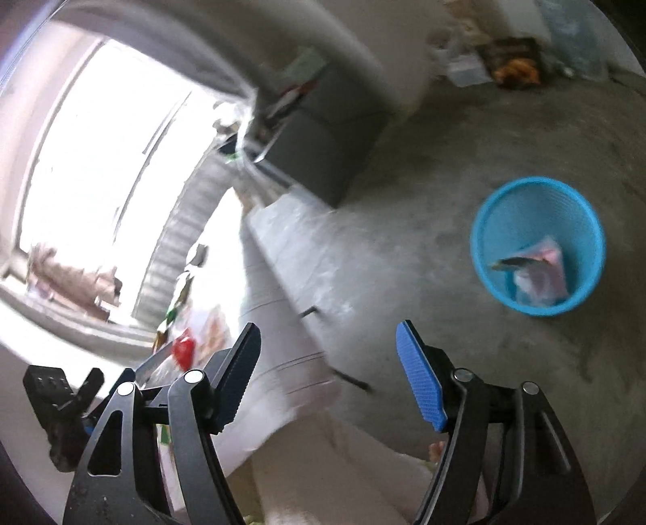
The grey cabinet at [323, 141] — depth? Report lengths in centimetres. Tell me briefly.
From the viewpoint of this photo, the grey cabinet at [323, 141] is 93.4 centimetres away.

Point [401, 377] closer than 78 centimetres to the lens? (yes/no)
Yes.

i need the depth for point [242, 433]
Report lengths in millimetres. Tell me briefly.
From where the picture was taken, point [242, 433] is about 197 millimetres away.

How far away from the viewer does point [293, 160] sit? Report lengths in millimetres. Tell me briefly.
From the viewpoint of this photo, point [293, 160] is 899 millimetres away.

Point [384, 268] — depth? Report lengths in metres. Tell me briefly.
From the lens, point [384, 268] is about 0.786 metres away.

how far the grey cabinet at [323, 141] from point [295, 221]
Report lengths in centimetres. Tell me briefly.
Between the grey cabinet at [323, 141] and point [295, 221], the distance is 49.5 centimetres.

